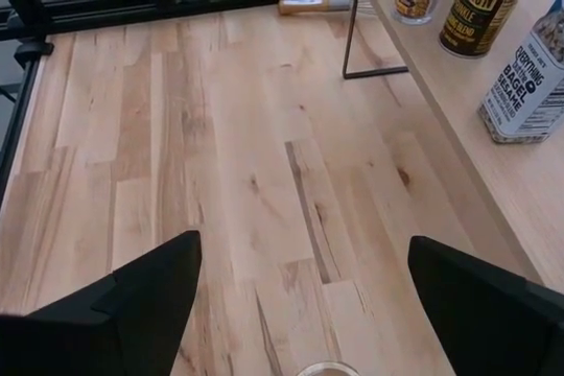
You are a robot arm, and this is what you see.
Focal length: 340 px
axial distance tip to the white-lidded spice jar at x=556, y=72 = 5 inches.
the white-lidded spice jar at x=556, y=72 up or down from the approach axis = Up.
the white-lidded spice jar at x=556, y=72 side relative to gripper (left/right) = Right.
